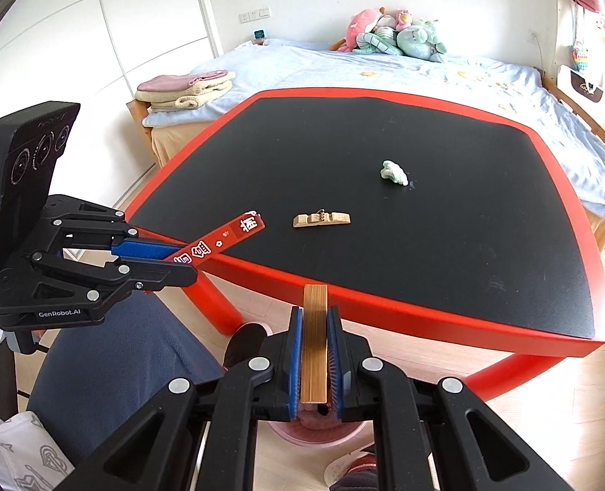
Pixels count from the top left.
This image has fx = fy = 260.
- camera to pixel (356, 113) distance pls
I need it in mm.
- The depth is 435 mm.
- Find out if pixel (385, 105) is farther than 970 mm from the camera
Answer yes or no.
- No.
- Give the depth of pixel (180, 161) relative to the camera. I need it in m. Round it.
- Its depth is about 0.43 m.
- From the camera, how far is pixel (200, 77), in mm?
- About 743 mm from the camera.
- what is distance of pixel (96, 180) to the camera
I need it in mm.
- The depth is 1101 mm.
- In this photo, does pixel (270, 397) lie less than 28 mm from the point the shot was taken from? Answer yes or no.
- No.
